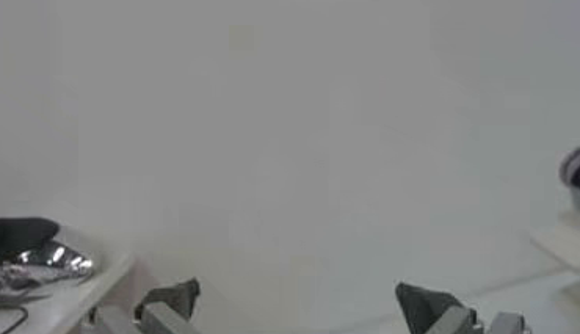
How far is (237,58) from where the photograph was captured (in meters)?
0.694

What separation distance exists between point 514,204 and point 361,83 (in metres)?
0.263

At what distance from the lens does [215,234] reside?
73.7 centimetres

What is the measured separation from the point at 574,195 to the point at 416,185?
1.046 ft

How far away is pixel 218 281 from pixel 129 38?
364 mm

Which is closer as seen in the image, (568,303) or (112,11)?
(568,303)

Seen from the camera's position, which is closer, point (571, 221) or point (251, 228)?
point (571, 221)

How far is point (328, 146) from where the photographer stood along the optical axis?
2.311ft

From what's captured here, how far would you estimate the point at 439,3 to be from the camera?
0.662m

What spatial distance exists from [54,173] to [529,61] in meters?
0.670

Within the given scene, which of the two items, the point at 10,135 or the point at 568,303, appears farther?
the point at 10,135

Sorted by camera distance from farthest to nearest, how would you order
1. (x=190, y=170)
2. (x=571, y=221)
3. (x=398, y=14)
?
(x=190, y=170) → (x=398, y=14) → (x=571, y=221)

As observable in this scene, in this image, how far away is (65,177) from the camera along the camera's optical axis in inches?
29.13

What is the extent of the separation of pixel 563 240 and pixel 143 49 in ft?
1.834

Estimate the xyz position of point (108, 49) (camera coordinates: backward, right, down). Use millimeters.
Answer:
(-705, -250, -162)

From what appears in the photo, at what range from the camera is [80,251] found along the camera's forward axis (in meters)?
0.712

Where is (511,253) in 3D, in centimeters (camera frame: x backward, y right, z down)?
(-70.9, 30.3, 11.8)

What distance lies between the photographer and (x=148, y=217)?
2.430 ft

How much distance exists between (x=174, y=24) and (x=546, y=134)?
51.4 centimetres

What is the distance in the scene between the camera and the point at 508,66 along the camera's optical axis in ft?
2.191

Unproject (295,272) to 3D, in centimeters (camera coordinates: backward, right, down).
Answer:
(-73.8, 0.7, 15.0)

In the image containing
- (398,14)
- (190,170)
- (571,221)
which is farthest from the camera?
(190,170)

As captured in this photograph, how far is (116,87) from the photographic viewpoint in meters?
0.712
